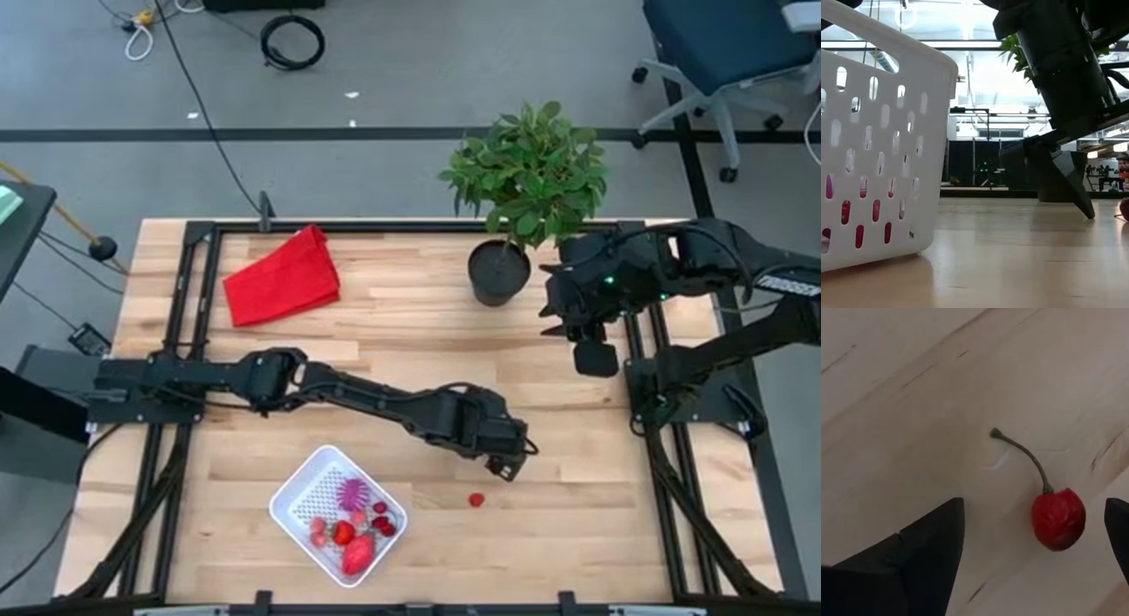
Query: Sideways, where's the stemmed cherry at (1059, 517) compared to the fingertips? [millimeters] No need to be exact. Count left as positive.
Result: -7
